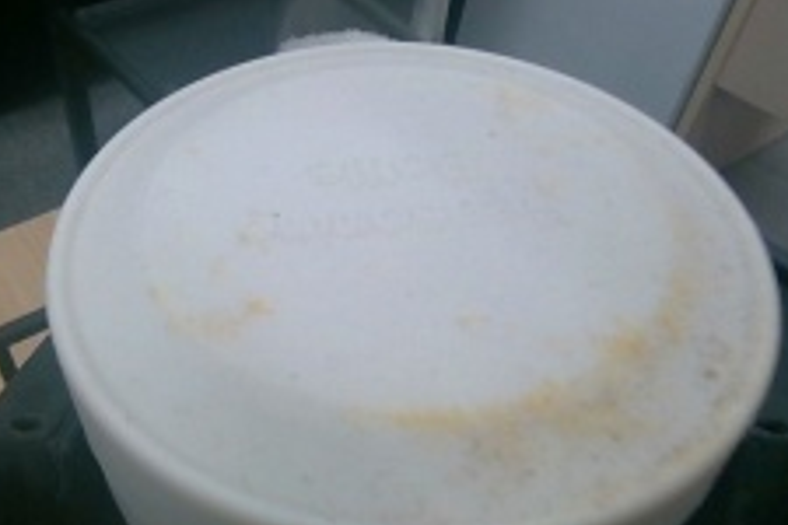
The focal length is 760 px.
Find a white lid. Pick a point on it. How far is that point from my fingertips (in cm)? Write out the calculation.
Where the fingertips would meet: pixel (353, 356), depth ≈ 11.2 cm
White lid: pixel (415, 299), depth ≈ 6.3 cm
Forward = object depth − fingertip depth = 6.3 − 11.2 = -4.9 cm
Right of the fingertips ≈ 0.1 cm
Down from the fingertips ≈ -0.8 cm
Distance = √(forward² + right² + down²) = √((-4.9)² + 0.1² + (-0.8)²) = 5.0 cm
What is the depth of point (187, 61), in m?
0.293
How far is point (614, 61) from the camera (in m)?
1.562
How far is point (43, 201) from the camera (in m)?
1.660
